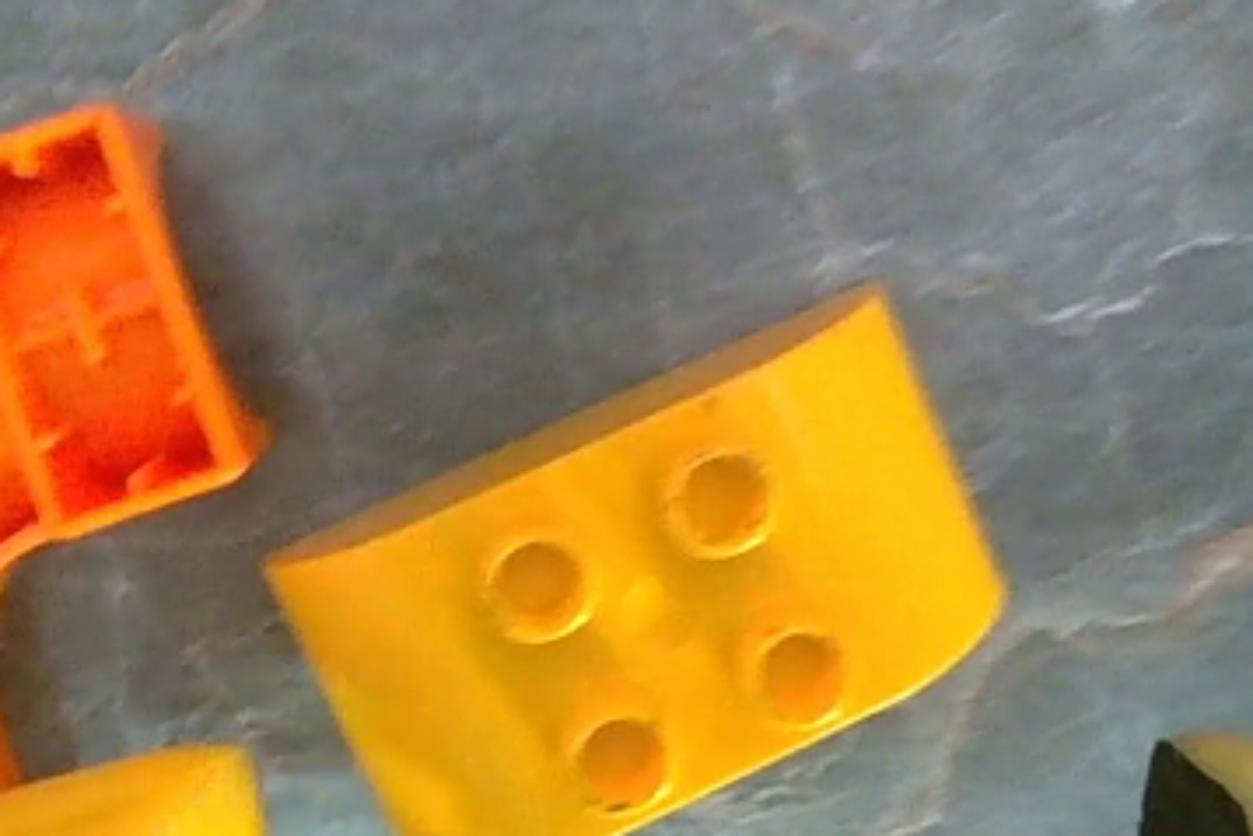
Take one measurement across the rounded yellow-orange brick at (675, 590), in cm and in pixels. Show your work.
Actual size ≈ 5.9 cm
Opposite edges: (350, 740), (955, 463)
Apparent size = sqrt((955 - 350)^2 + (740 - 463)^2) = 665 px
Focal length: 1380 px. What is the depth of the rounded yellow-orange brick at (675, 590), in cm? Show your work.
Distance from the camera = focal length * actual size / apparent size = 1380 * 5.9 / 665 = 12.2 cm
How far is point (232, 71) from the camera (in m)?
0.127
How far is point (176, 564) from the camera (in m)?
0.128
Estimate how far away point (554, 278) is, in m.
0.131
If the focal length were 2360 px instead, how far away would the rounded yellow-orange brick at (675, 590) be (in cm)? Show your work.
Distance from the camera = focal length * actual size / apparent size = 2360 * 5.9 / 665 = 20.9 cm
